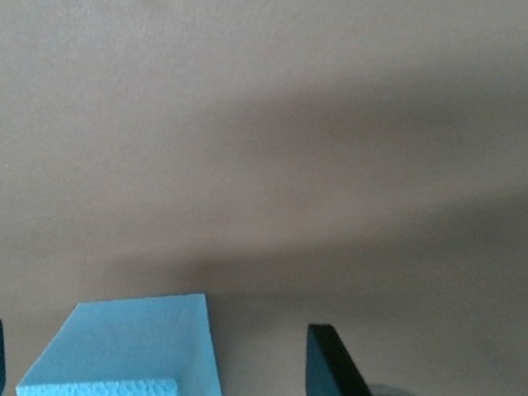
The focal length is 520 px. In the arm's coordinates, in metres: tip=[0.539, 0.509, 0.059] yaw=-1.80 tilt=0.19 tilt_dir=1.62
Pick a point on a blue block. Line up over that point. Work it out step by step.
Blue block: pixel (120, 391)
Going straight down, the gripper lands at: (191, 262)
Error right in the image: about -0.011 m
Error up in the image: about -0.015 m
Image right, in the arm's axes = (cos(yaw), sin(yaw)) = (cos(-1.80), sin(-1.80)) = (-0.227, -0.974)
Image up, in the arm's axes = (-sin(yaw), cos(yaw)) = (0.974, -0.227)
Move = error right * image right + error up * image up = -0.011 * (-0.227, -0.974) + (-0.015) * (0.974, -0.227) = (-0.012, 0.014) m
Target = tip + move = (0.539, 0.509) + (-0.012, 0.014) = (0.527, 0.523) m
Length of the move = sqrt((-0.012)^2 + 0.014^2) = 0.018 m
Already lined up (within 0.02 m)? 0.018 < 0.02, so yes
